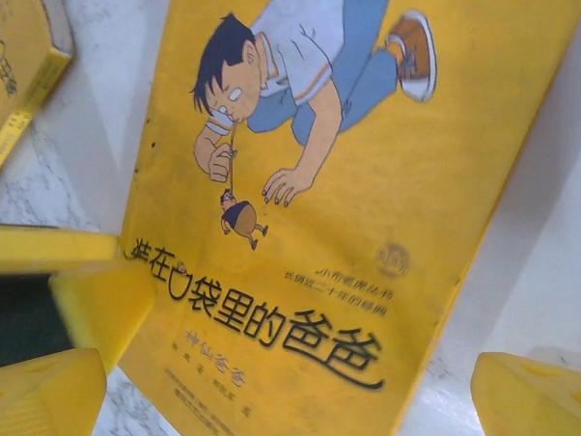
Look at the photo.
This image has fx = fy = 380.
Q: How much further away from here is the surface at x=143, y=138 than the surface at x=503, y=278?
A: by 6.7 centimetres
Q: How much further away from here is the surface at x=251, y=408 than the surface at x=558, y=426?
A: by 7.2 centimetres
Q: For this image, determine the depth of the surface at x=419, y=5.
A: The surface at x=419, y=5 sits about 10.2 centimetres away.
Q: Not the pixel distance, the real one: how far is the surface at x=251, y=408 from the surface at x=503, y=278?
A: ~9.7 centimetres
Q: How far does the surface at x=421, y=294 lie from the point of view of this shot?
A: It's roughly 10.8 centimetres from the lens.
